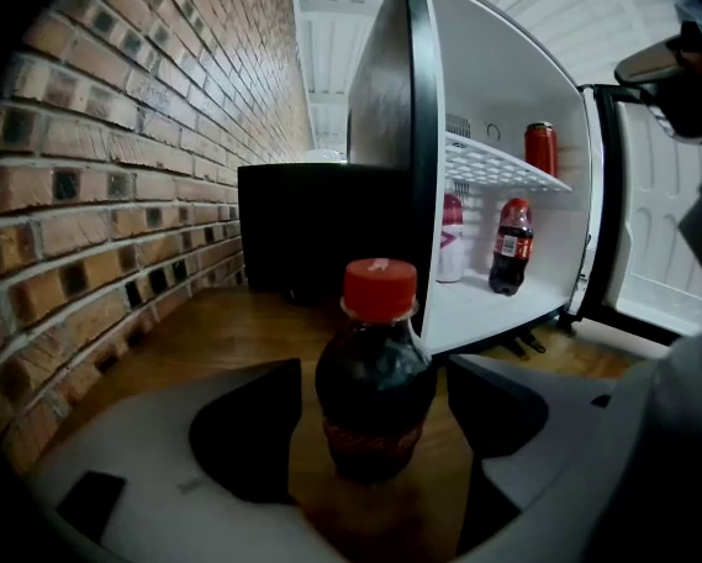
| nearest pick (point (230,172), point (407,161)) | point (407,161) |
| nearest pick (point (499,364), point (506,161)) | point (499,364) |
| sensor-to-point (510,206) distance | 22 centimetres |
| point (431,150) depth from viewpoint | 10 centimetres |
